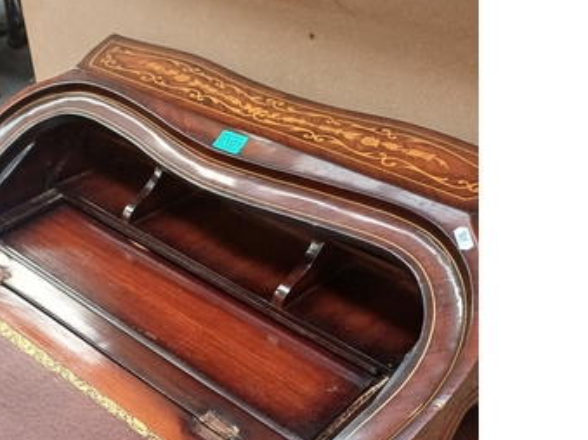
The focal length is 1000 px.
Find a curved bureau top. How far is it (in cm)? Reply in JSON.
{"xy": [292, 182], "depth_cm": 125.9}
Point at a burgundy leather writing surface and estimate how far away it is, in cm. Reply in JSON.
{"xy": [7, 423], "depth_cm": 128.4}
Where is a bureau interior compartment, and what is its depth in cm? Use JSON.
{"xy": [209, 279], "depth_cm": 144.0}
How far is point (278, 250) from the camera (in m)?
1.468
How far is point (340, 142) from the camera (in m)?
1.293
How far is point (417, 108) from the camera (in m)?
1.388
